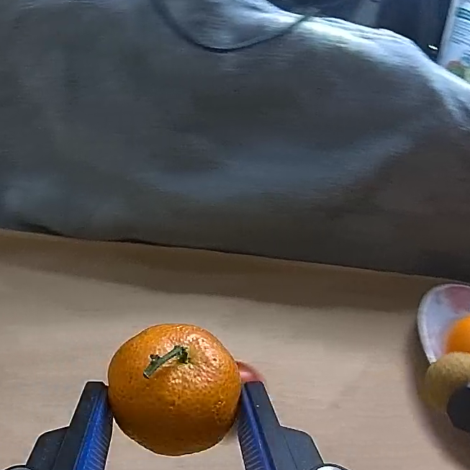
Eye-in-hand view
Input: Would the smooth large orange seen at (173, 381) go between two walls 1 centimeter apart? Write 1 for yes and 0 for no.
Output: 0
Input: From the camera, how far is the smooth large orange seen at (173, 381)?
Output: 10.6 centimeters
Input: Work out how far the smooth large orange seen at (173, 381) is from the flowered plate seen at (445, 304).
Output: 31.2 centimeters
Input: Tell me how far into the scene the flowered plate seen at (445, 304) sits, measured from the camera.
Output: 32.1 centimeters
